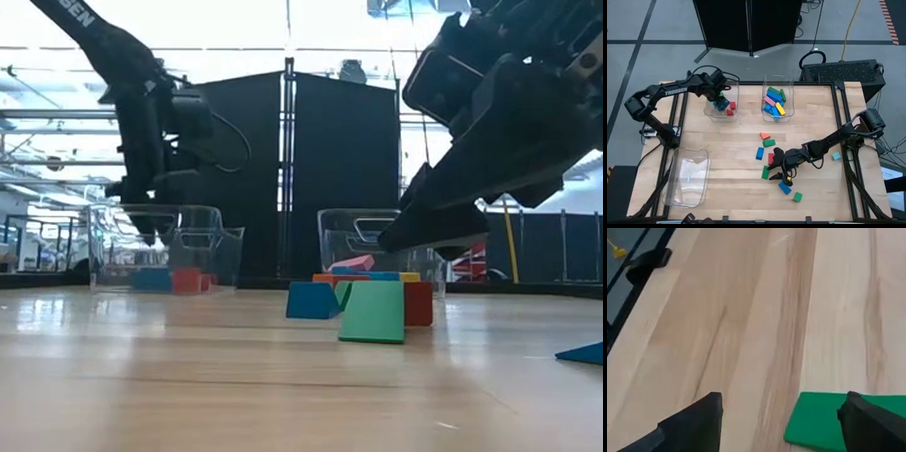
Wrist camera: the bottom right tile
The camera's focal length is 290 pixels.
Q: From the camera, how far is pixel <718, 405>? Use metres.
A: 0.092
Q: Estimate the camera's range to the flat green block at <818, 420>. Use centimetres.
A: 14.7
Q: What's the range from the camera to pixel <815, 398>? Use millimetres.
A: 156
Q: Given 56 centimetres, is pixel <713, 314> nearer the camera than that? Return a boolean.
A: True
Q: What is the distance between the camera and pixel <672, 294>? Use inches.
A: 11.1
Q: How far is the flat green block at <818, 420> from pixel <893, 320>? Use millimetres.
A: 79
